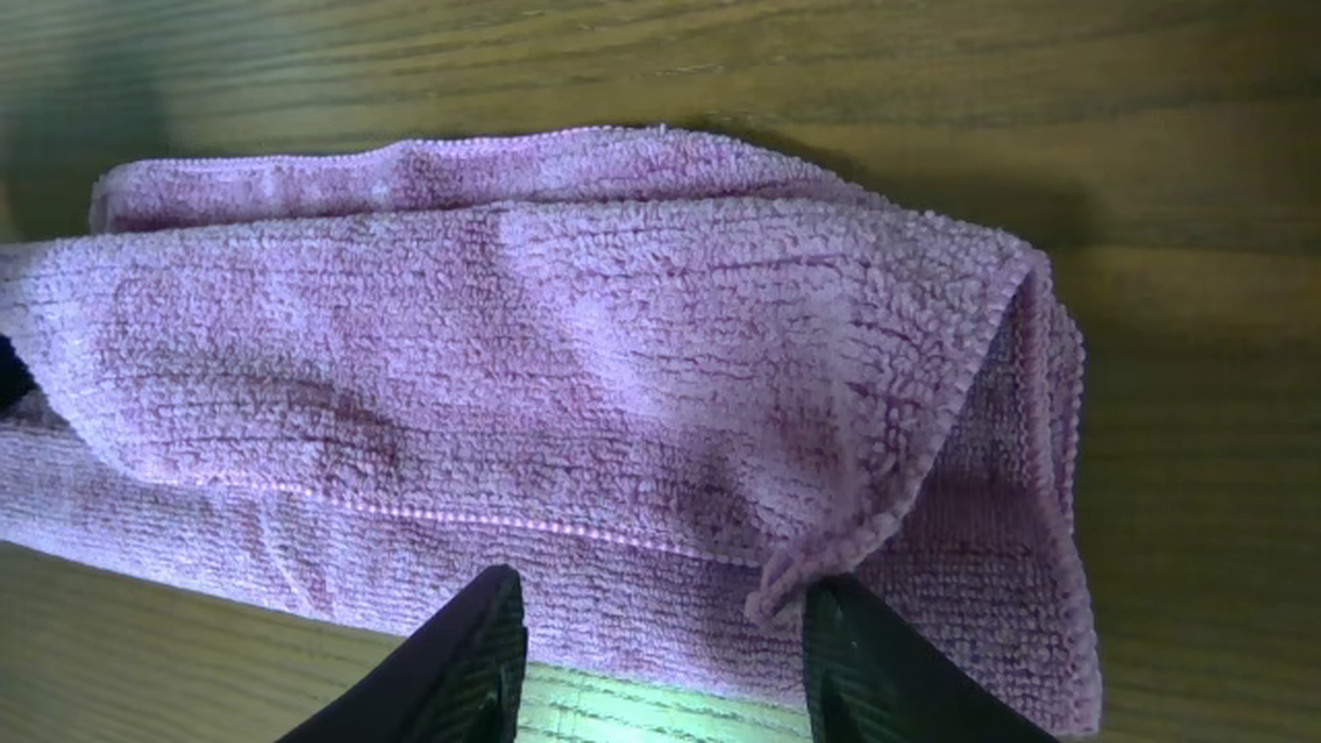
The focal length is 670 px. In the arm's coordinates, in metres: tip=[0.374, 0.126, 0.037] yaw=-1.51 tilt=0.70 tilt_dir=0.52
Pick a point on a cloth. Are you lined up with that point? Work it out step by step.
Cloth: pixel (517, 353)
Spot straight below the gripper: (713, 587)
Gap right in the image ≈ -0.040 m
Gap up in the image ≈ 0.045 m
Image right, in the arm's axes = (cos(yaw), sin(yaw)) = (cos(-1.51), sin(-1.51)) = (0.061, -0.998)
Image up, in the arm's axes = (-sin(yaw), cos(yaw)) = (0.998, 0.061)
Move = gap right × image right + gap up × image up = -0.040 × (0.061, -0.998) + 0.045 × (0.998, 0.061) = (0.042, 0.043) m
Goal = tip + move = (0.374, 0.126) + (0.042, 0.043) = (0.416, 0.169) m
Distance to move = √(0.042² + 0.043²) = 0.060 m
Lined up (within 0.02 m)? 0.060 ≥ 0.02, so no
